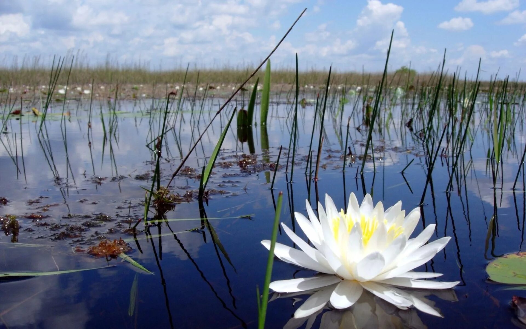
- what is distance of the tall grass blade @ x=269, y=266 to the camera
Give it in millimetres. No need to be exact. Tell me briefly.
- I'd say 317mm.
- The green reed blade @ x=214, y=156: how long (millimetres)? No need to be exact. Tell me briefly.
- 116mm end to end.
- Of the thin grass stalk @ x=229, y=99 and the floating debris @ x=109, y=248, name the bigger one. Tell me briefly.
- Going with the thin grass stalk.
